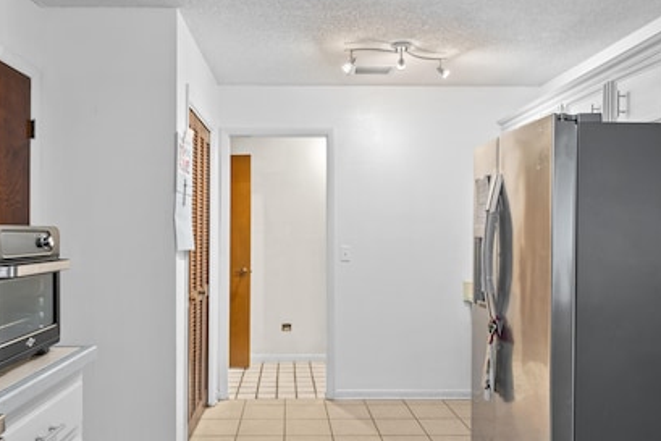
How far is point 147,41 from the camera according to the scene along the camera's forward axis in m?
3.26

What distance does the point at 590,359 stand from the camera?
2628 mm

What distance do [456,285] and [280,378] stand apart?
178 centimetres

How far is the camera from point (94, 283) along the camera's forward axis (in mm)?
3199

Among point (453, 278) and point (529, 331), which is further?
point (453, 278)

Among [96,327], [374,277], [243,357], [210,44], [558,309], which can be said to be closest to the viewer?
[558,309]

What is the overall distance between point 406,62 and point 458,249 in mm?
1472

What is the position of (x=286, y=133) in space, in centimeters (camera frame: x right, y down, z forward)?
(-33, -65, 497)

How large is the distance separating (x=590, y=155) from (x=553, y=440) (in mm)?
1116

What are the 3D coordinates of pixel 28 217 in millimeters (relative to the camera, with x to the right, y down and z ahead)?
(-1426, -15, 3054)

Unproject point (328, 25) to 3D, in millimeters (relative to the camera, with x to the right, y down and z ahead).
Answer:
(-12, -1050, 3612)

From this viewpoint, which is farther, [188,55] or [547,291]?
[188,55]

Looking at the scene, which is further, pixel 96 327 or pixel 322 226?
pixel 322 226

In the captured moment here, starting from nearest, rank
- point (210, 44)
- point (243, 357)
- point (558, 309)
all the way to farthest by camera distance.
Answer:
point (558, 309) → point (210, 44) → point (243, 357)

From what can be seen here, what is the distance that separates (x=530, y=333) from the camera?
2770mm

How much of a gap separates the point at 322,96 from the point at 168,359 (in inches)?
99.6

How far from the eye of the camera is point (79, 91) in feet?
10.6

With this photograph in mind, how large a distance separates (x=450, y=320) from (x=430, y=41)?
2.11m

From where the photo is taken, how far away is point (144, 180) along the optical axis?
323cm

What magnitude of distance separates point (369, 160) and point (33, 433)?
3727mm

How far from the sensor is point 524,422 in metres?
2.84

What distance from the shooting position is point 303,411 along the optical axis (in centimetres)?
458

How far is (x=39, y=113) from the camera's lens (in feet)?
10.4
